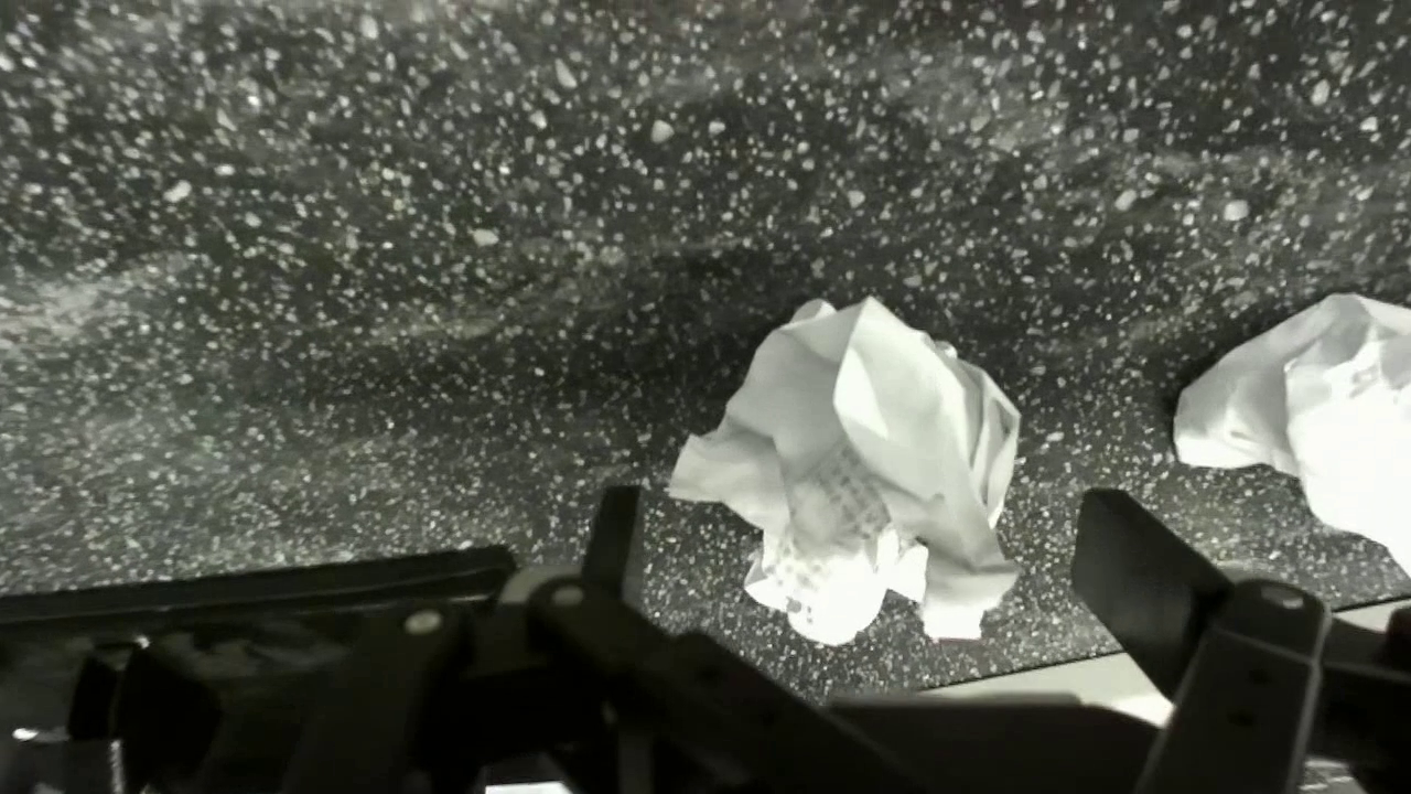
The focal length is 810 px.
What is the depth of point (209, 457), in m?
0.230
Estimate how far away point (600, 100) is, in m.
0.157
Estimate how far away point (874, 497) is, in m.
0.158
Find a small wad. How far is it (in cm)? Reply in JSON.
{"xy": [883, 418], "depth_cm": 15.3}
